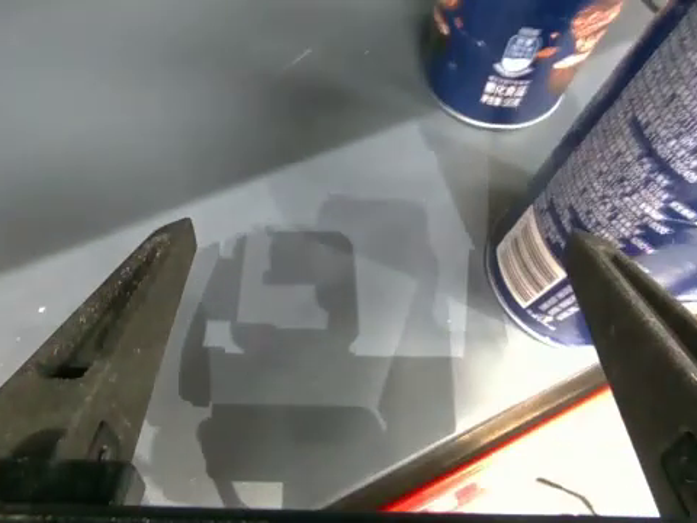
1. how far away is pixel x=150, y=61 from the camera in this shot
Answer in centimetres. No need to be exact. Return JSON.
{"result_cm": 21}
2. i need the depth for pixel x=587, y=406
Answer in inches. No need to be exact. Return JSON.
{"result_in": 7}
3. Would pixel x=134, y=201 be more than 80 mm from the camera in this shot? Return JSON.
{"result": true}
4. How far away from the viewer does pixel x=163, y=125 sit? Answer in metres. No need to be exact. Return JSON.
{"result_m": 0.20}
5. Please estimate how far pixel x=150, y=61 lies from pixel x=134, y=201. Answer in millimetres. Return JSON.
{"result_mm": 71}
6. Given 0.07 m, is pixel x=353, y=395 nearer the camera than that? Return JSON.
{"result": false}
